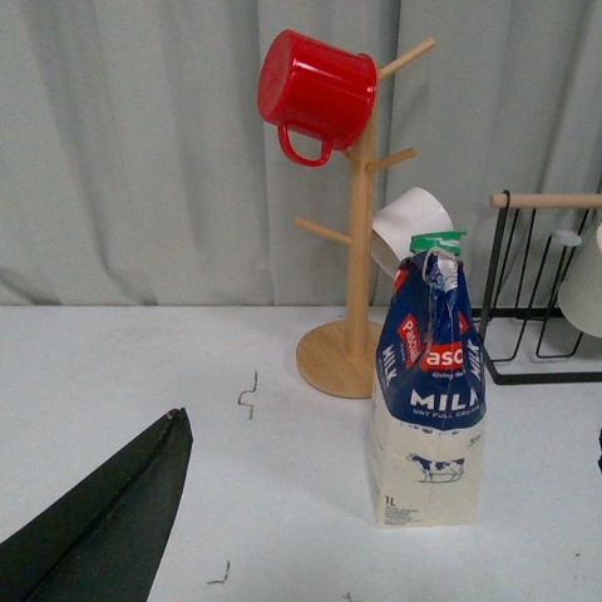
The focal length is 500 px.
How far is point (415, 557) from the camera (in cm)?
35.0
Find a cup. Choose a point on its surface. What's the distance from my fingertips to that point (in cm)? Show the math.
Where the fingertips would meet: at (385, 414), depth ≈ 10.2 cm
Cup: at (317, 88), depth ≈ 35.8 cm
Ahead = object depth - fingertip depth = 35.8 - 10.2 = 25.6 cm
Right of the fingertips ≈ -2.6 cm
Down from the fingertips ≈ -17.9 cm
Distance = √(ahead² + right² + down²) = √(25.6² + (-2.6)² + (-17.9)²) = 31.3 cm
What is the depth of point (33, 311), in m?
0.62
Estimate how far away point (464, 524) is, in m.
0.37
